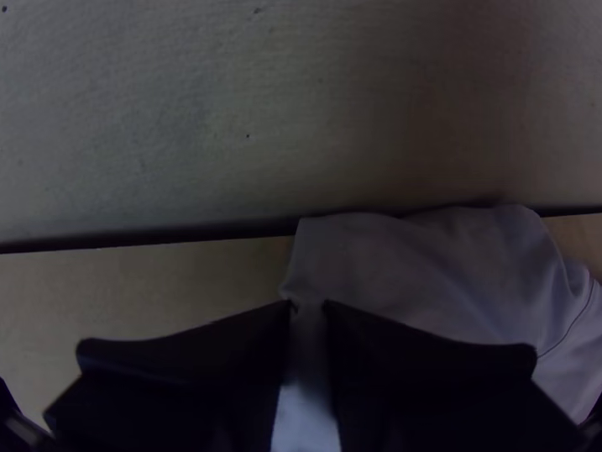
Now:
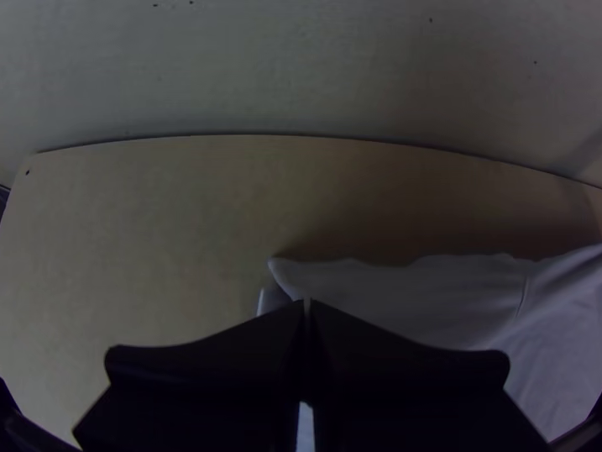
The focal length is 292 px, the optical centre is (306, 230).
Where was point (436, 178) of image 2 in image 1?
[515, 265]
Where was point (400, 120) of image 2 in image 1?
[462, 169]
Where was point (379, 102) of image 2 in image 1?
[431, 142]
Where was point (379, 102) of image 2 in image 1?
[429, 142]
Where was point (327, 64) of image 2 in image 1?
[315, 64]
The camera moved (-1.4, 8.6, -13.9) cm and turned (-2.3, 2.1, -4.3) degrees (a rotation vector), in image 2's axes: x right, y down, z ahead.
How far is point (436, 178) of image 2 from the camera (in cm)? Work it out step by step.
Match in image 1: (515, 265)
Lens distortion: too large to triangulate
Depth ≈ 30.2 cm
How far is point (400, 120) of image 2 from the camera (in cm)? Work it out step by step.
Match in image 1: (462, 169)
Lens distortion: too large to triangulate
Depth ≈ 29.3 cm
